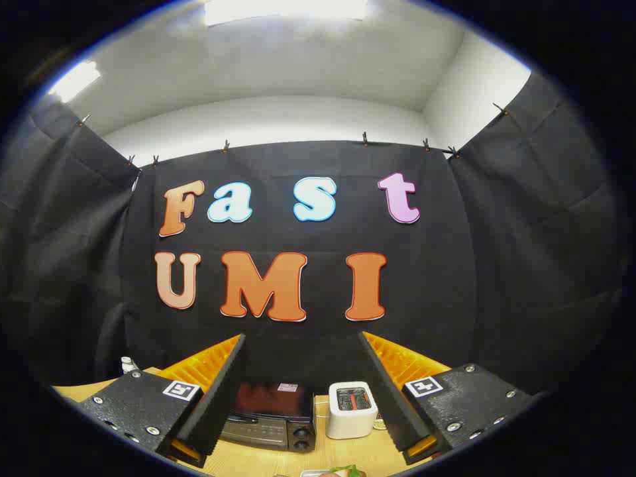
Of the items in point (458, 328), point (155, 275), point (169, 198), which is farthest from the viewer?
point (169, 198)

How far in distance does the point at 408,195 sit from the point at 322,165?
422 millimetres

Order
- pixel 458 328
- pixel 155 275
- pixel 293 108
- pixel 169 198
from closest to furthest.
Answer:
1. pixel 458 328
2. pixel 155 275
3. pixel 169 198
4. pixel 293 108

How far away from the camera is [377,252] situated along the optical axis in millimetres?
802

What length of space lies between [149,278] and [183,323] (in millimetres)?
309

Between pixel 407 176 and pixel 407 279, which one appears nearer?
pixel 407 279

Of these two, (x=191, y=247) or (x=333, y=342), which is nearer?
(x=333, y=342)

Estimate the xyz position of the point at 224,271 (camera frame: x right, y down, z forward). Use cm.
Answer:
(-36.7, 14.6, 78.7)

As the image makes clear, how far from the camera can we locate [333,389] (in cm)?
46.3

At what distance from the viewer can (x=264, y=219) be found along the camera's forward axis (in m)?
0.864

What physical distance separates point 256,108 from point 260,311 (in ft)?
6.416

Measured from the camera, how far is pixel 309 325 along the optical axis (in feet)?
2.328

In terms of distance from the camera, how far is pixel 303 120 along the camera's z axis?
1.587 metres

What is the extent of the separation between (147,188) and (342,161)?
1.124m

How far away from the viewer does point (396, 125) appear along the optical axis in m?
1.661

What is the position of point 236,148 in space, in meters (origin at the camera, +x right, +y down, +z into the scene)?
(-0.441, -0.583, 1.048)

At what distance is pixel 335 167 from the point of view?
0.961 metres

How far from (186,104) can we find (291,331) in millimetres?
2567

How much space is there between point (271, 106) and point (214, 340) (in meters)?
2.108

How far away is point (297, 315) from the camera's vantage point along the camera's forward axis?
72.3 centimetres

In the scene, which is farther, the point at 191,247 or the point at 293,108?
the point at 293,108

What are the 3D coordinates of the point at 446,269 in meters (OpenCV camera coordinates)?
(0.523, 0.136, 0.765)

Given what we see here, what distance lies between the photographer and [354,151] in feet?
3.281
